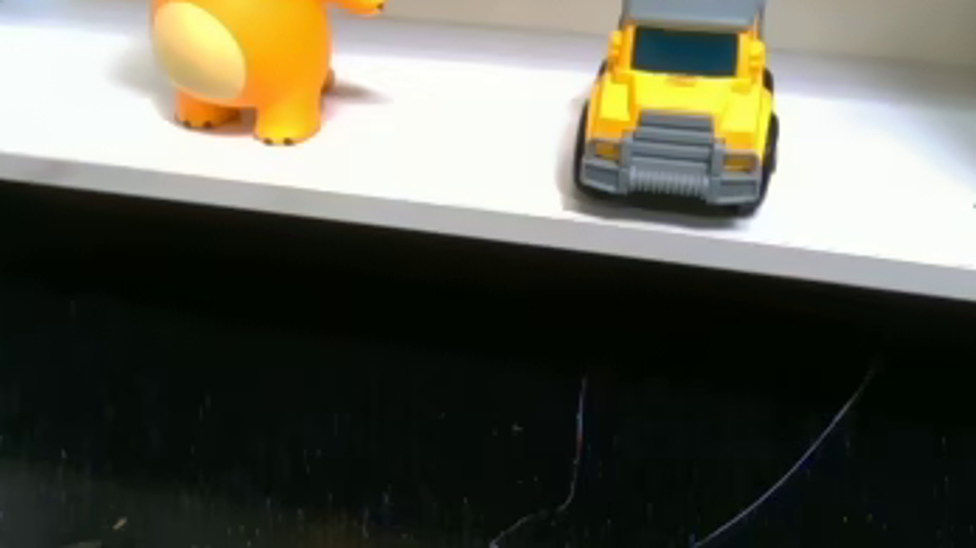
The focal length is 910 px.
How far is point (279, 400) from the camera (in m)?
0.365
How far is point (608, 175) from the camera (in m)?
0.277
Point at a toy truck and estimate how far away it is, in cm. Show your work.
Location: (682, 122)
Opposite edges: (607, 63), (771, 86)
Apparent span = √((771 − 607)² + (86 − 63)²) = 166 px
Physical span ≈ 4.9 cm
Distance = focal length × physical span / apparent span = 910 × 4.9 / 166 = 26.9 cm
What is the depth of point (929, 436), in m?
0.350
